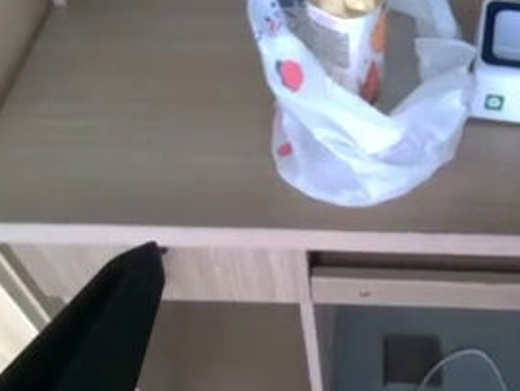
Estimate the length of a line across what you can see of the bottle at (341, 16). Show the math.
Actual size ≈ 6.6 cm
Edges: (309, 16), (386, 16)
Apparent size = 386 − 309 = 77 px
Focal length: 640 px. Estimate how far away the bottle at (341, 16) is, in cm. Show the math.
Distance from the camera = focal length × actual size ÷ apparent size = 640 × 6.6 ÷ 77 = 54.9 cm
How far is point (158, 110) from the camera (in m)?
0.644
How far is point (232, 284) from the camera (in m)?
0.655
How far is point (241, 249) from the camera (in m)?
0.604
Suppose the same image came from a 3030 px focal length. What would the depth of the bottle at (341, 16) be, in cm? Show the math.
Distance from the camera = focal length × actual size ÷ apparent size = 3030 × 6.6 ÷ 77 = 259.7 cm
